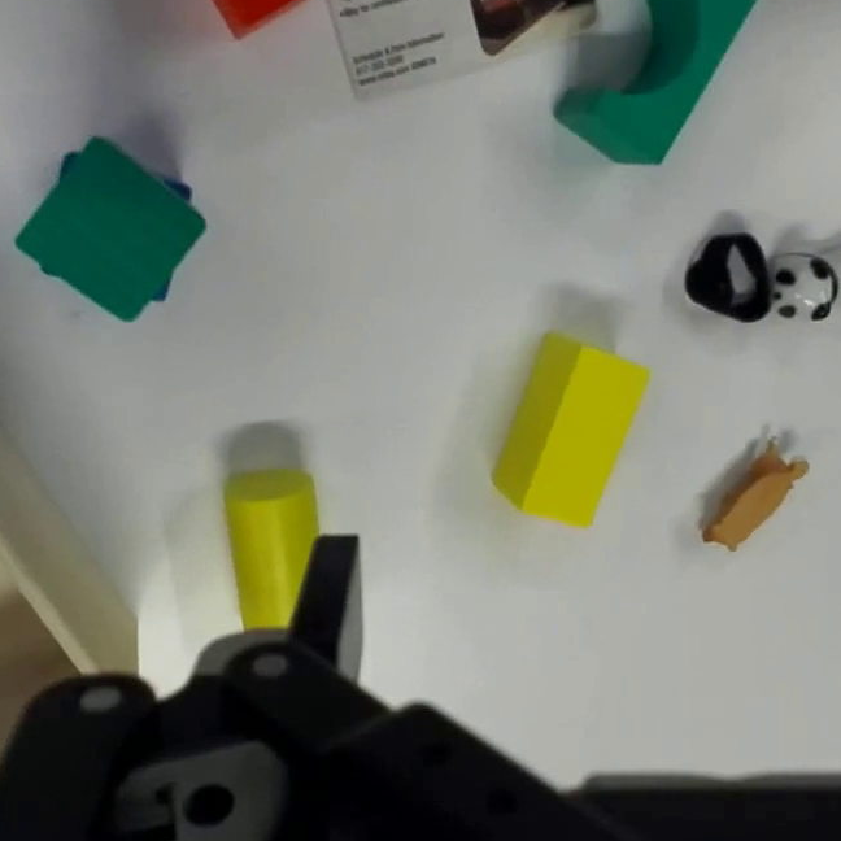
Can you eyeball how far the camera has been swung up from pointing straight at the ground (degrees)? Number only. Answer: 22
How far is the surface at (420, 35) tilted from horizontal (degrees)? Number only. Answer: 2
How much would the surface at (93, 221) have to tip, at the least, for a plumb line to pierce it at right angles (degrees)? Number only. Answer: 4
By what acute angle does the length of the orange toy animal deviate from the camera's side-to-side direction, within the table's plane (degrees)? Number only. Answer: 44
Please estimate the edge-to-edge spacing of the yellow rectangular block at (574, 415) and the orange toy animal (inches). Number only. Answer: 2.5
